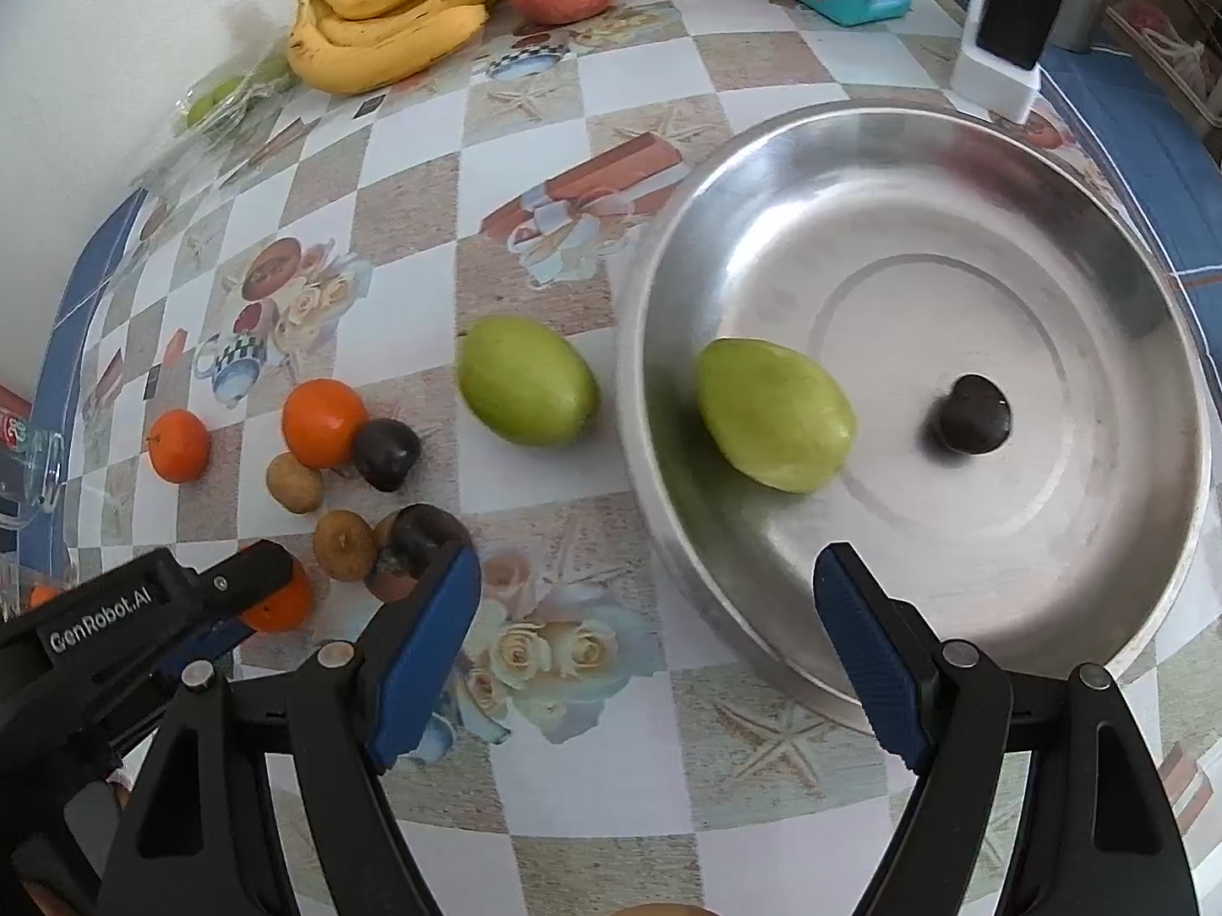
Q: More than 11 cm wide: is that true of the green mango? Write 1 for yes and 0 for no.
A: 0
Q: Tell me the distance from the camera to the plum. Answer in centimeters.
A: Approximately 14.1 cm.
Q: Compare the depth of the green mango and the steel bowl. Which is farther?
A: The steel bowl.
